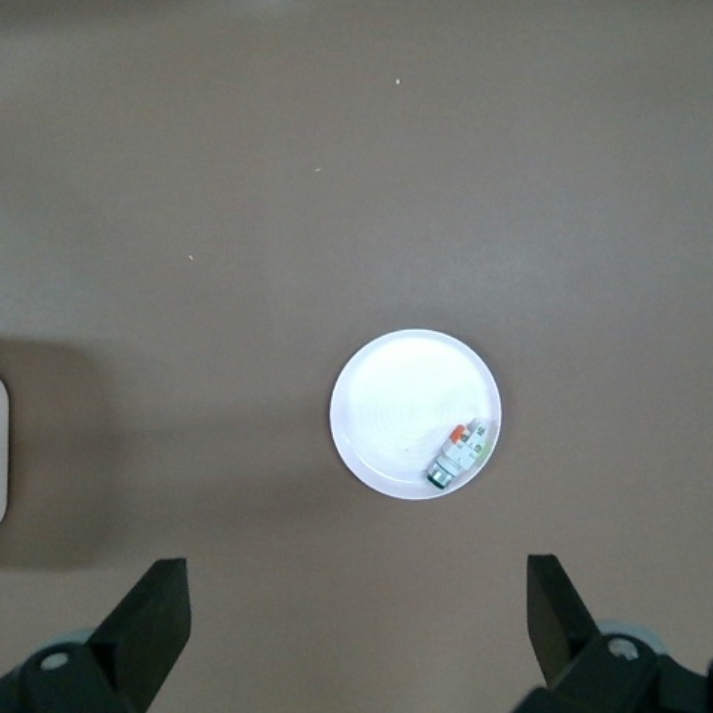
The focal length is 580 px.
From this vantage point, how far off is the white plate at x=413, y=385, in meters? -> 0.631m
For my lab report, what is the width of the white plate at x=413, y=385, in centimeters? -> 18.5cm
